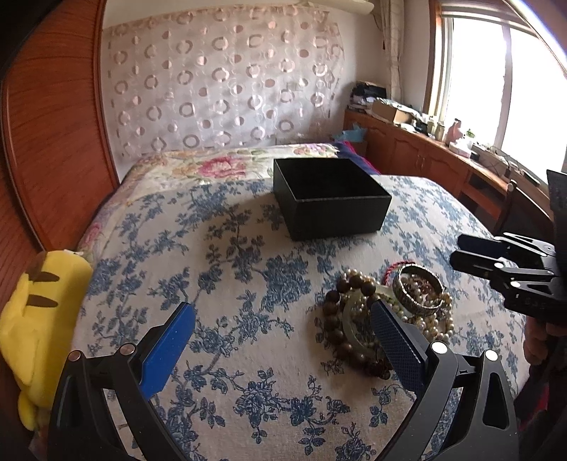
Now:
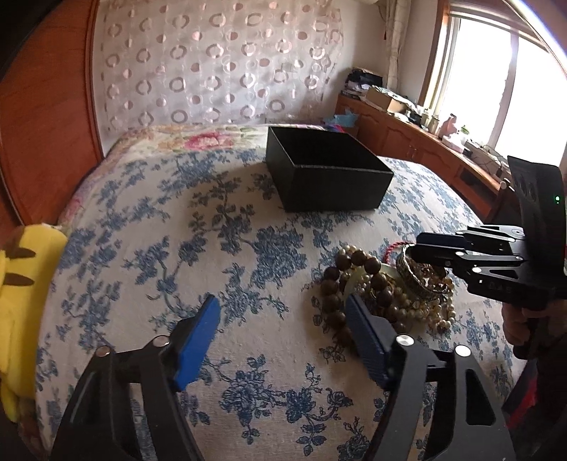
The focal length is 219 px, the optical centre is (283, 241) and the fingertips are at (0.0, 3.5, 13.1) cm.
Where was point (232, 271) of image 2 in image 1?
[245, 298]
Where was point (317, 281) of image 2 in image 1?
[320, 303]
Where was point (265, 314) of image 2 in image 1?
[274, 334]
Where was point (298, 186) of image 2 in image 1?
[301, 218]
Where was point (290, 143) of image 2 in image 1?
[293, 176]
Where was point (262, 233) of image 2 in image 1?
[271, 262]
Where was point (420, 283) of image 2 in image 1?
[413, 301]
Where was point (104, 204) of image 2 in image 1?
[126, 237]
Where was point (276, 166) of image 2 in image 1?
[282, 198]
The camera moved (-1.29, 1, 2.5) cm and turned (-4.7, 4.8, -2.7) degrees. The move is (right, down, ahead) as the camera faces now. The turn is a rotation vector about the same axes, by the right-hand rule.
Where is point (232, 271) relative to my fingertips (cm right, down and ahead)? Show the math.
In image 1: (245, 298)
Lens distortion: small
With the camera's turn undone = (245, 298) rotated by (4.7, -4.8, 2.7) degrees = (224, 278)
Disparity in x = 224 - 232 = -8 px, too small to triangulate
Estimated depth: about 17.4 cm
Right of the camera: about -4.2 cm
Down from the camera: about 2.5 cm
From the fingertips = (right, down, depth) - fingertips = (-4.2, 2.5, 17.4) - (0.0, 3.5, 13.1) = (-4.2, -1.0, 4.3) cm
Is that point where the fingertips would close? no
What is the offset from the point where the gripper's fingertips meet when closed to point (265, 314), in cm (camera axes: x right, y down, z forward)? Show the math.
In image 1: (274, 334)
Lens distortion: small
With the camera's turn undone = (274, 334) rotated by (4.7, -4.8, 2.7) degrees = (252, 313)
Disparity in x = 252 - 265 = -13 px
Pixels from centre = 252 - 283 = -31 px
Depth = (focal length * move right - pixels from centre * move ahead) / disparity = (219 * (-1.29) - (-31) * 2.5) / (-13) = (-282.51 - (-77.5)) / (-13) = -205.01 / (-13) = 15.8 cm
Right of the camera: about -1.3 cm
Down from the camera: about 5.5 cm
From the fingertips = (right, down, depth) - fingertips = (-1.3, 5.5, 15.8) - (0.0, 3.5, 13.1) = (-1.3, 2.0, 2.7) cm
Is that point where the fingertips would close? no
